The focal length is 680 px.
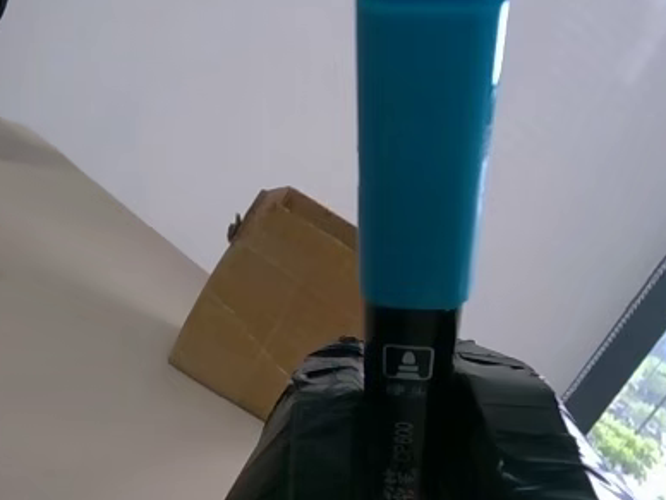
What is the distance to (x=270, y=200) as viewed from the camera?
452 mm

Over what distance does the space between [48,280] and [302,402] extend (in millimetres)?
450

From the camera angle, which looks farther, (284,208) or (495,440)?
(284,208)

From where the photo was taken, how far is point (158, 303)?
1.790ft

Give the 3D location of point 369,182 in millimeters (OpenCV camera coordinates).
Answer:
(4, -6, 65)

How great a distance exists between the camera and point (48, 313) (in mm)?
435

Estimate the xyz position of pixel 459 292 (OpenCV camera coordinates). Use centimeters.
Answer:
(1.3, 0.4, 6.8)

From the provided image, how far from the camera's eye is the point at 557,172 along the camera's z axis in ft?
2.421

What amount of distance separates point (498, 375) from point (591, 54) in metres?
0.737

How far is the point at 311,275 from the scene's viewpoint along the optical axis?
43.8cm

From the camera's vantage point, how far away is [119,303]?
1.667 feet

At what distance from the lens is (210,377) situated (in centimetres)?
45.3

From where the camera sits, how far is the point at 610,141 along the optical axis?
0.729m

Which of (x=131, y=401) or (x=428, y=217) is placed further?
(x=131, y=401)

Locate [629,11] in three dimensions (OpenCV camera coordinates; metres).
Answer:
(0.309, -0.248, 0.729)

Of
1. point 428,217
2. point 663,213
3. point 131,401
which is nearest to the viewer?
point 428,217

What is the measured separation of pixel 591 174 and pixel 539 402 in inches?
27.87

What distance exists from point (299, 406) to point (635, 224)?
0.730 meters

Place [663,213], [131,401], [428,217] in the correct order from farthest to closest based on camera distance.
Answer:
[663,213], [131,401], [428,217]

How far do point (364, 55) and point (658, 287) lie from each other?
2.455 ft

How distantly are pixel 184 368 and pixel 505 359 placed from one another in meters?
0.393

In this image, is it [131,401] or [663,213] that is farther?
[663,213]

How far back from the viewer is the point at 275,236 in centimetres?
43.7
